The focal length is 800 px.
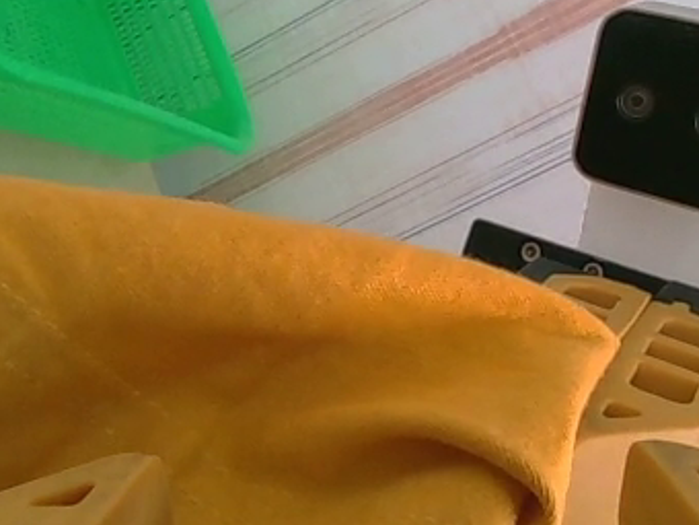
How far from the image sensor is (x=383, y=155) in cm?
73.9

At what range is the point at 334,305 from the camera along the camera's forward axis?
4.69 inches

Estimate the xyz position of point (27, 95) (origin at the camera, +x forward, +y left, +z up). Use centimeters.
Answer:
(47.0, 18.9, 9.8)

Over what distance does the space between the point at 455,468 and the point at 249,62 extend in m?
0.72

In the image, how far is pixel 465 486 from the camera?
10.5cm

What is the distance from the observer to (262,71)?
0.78m

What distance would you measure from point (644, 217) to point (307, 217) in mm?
582

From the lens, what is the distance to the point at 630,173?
0.599 ft

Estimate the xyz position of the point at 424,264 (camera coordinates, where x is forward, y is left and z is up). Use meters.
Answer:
(0.121, -0.011, 0.000)

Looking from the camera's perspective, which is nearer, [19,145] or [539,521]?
[539,521]

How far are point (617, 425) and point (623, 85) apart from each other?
0.09m

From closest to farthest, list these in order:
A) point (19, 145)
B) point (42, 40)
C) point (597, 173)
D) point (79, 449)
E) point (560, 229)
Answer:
point (79, 449)
point (597, 173)
point (19, 145)
point (42, 40)
point (560, 229)

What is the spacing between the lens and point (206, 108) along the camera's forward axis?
0.72m

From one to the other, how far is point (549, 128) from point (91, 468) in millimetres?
653

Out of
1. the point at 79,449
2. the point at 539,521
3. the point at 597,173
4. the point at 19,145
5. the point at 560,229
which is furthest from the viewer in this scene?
the point at 560,229

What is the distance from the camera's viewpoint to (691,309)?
0.17m

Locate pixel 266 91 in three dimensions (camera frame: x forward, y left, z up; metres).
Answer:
(0.776, 0.081, 0.167)

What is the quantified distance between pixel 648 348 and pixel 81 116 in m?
0.46

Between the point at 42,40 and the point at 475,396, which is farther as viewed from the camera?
the point at 42,40

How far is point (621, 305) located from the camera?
0.16 metres

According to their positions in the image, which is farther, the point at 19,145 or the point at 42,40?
the point at 42,40

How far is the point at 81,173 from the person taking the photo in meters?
0.62

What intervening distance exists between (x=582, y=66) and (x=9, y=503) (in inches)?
26.69
